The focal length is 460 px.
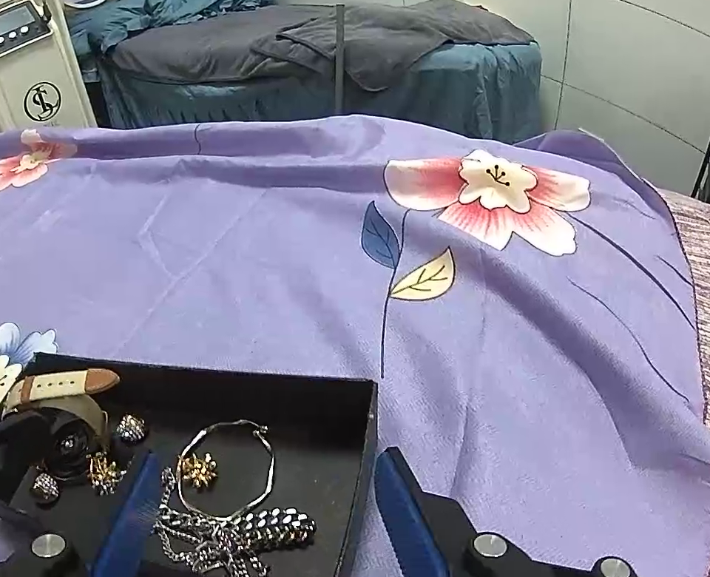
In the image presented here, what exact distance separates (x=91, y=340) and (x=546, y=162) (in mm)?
385

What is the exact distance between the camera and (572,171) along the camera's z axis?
0.345m

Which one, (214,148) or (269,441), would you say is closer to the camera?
(269,441)

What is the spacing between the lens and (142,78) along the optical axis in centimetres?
129.4

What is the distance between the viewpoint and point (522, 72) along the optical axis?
88.4 cm

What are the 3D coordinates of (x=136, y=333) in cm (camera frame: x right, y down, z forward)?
(-14.3, 2.8, 27.3)

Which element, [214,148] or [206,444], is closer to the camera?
[206,444]

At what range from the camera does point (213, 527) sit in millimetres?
170

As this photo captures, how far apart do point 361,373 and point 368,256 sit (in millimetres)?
100

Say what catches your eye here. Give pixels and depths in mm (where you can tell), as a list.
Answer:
- black tray (353, 527): 141 mm
- thin silver necklace (227, 467)
- watch (68, 434): 202 mm

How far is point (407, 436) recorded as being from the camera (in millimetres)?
201

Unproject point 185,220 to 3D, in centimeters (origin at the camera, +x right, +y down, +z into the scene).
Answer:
(-14.4, -6.2, 37.2)

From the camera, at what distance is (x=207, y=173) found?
1.372 feet

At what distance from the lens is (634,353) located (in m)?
0.216

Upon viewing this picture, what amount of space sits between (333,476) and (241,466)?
44mm

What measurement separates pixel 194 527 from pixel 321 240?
216 mm

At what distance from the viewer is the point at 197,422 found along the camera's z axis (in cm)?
21.4

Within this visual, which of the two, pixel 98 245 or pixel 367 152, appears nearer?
pixel 98 245
